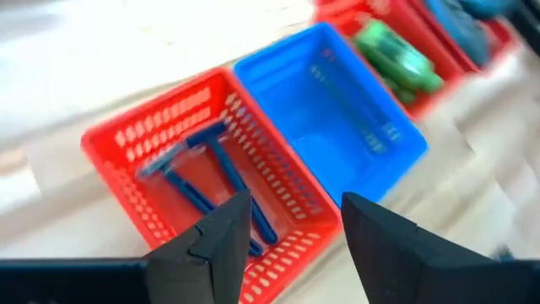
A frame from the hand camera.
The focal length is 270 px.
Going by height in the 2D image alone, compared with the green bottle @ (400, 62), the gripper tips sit lower.
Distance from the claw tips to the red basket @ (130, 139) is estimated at 6.3 in.
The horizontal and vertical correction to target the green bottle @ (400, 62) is 5.8 in to the right and 1.9 in up.
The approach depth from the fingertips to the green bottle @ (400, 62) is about 10.1 in.
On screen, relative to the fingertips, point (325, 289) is lower.
